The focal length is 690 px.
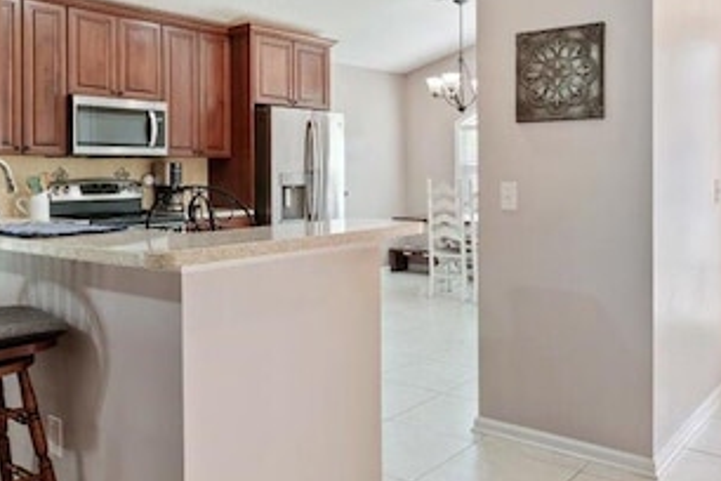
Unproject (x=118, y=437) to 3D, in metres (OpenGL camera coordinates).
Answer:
(-0.67, -0.54, -2.06)

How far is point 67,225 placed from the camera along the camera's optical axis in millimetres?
2342

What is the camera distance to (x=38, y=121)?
4.81 m

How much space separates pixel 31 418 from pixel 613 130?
2.26 meters

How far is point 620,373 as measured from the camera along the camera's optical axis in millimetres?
2794

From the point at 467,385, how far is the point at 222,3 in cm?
357

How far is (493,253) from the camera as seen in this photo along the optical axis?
3161 mm

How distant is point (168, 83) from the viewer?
5.54m

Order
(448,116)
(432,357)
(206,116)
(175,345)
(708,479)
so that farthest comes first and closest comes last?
(448,116), (206,116), (432,357), (708,479), (175,345)

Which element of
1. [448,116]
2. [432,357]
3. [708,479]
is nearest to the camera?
[708,479]

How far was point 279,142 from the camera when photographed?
19.4ft

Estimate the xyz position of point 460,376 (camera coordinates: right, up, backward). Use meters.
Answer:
(0.61, -0.79, -4.17)

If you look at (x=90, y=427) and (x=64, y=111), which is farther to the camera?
(x=64, y=111)

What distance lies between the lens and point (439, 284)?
6.97m

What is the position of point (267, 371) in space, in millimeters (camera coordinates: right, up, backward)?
(-263, -369, -2068)

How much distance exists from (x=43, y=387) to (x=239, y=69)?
4120mm

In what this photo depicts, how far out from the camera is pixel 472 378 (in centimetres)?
410

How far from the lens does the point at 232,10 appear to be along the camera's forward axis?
5651 mm

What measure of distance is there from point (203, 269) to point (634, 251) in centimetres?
173

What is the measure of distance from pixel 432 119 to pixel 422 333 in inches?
155

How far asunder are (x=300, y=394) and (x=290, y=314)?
0.84 feet

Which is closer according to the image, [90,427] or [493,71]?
[90,427]

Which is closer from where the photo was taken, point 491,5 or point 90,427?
point 90,427
